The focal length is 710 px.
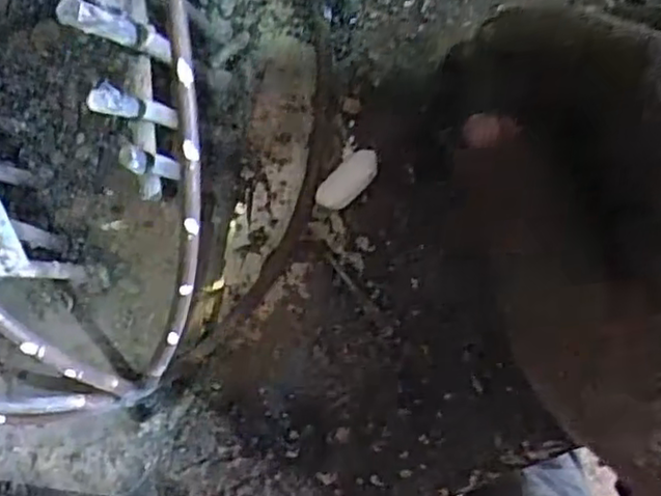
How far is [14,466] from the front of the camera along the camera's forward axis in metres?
0.25

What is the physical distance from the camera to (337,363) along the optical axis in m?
0.24

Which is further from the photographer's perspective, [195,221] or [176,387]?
[176,387]

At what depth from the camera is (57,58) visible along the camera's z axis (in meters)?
0.26

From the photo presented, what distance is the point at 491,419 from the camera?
23.5cm

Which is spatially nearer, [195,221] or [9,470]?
[195,221]

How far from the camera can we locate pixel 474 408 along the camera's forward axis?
23.5 cm

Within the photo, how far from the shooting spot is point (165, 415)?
248 mm

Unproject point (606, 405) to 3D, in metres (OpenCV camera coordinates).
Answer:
(0.067, 0.038, 0.178)

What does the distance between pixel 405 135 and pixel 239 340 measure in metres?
0.09

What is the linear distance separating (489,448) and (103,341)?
0.14 meters

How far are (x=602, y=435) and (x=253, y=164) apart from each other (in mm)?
139

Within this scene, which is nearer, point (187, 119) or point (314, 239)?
point (187, 119)

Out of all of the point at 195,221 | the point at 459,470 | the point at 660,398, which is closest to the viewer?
the point at 660,398

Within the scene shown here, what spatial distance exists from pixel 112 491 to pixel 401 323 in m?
0.12

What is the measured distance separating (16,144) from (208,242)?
0.261ft

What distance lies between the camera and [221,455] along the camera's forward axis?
0.24 meters

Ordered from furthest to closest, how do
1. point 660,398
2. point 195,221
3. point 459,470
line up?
point 459,470, point 195,221, point 660,398

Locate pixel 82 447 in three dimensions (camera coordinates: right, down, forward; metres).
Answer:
(-0.088, 0.071, 0.250)

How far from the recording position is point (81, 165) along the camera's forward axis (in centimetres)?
25.6

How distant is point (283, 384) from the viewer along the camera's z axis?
24.3cm

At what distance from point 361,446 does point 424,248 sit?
2.71 inches

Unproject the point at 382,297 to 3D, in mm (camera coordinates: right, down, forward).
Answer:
(17, 17, 241)
